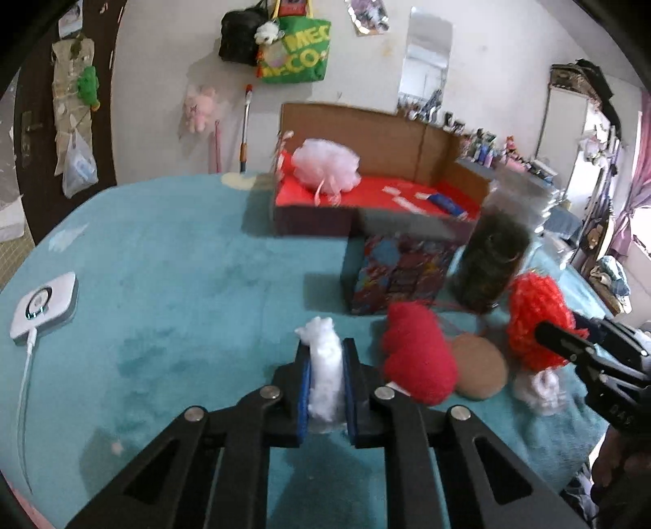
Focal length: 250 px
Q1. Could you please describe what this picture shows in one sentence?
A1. A black gripper holds a white, fluffy piece of material above a table with a teal cover, where an open box, a clear jar and other small items sit in a room with bags hanging on the wall.

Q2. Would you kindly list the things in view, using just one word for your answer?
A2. Gripper, box, jar, table, mirror, bags, cable

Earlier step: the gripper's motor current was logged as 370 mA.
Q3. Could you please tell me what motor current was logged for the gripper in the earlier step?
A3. The logged motor current was 370 mA.

Q4. Give me the depth of the open cardboard box near (366,130). [millimeters]
A4. About 403 mm

Q5. I need to know: is the spot at pixel (313,95) over 600 mm from the camera?
A5. Yes

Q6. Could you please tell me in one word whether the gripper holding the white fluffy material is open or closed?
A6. Closed

Q7. depth from camera for the white cotton wad near (324,379)
[millimeters]
A7. About 94 mm

Q8. Please report the distance between the lens and the spot at pixel (229,150). [millimeters]
A8. About 1180 mm

